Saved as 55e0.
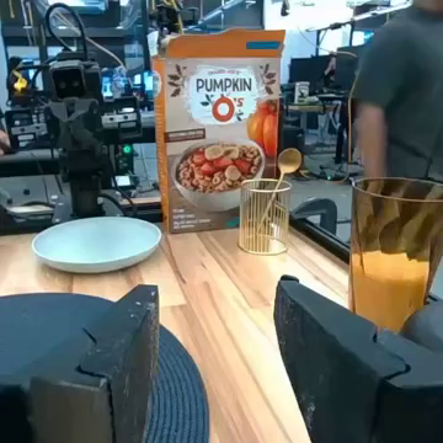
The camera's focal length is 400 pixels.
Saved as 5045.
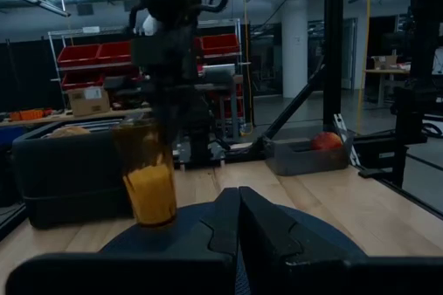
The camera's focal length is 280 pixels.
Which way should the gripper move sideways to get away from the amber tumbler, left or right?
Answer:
right
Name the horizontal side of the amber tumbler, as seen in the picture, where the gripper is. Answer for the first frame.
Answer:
left
